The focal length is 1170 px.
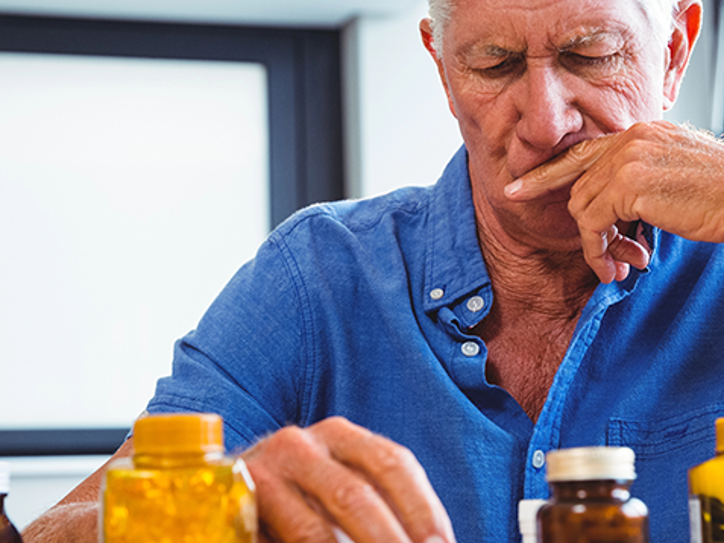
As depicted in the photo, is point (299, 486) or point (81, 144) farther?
point (81, 144)

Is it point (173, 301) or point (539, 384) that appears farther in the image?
point (173, 301)

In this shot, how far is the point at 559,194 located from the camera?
1143mm

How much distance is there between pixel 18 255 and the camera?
351cm

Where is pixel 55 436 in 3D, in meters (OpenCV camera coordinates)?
(-0.89, 0.48, 3.46)

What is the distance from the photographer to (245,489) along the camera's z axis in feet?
2.02

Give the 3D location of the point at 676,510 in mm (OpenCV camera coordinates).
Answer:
(293, 223, 1076)

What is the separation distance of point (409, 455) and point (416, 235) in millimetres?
690

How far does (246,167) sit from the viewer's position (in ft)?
12.3

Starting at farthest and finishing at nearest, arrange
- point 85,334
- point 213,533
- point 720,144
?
1. point 85,334
2. point 720,144
3. point 213,533

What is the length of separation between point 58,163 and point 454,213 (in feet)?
8.24

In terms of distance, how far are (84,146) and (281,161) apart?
2.00ft

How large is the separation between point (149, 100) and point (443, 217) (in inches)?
101

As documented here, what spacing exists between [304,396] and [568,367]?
29 cm

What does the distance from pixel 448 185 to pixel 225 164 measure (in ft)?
8.04

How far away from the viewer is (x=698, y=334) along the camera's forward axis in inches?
45.6

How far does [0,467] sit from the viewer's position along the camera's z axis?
673mm

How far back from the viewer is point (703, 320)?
117 cm

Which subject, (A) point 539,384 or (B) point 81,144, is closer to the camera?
(A) point 539,384

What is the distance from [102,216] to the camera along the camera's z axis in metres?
3.59

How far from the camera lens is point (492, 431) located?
1125 mm

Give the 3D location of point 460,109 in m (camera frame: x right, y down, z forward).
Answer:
(0.10, -0.17, 1.20)

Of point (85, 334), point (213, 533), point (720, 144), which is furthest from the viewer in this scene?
point (85, 334)
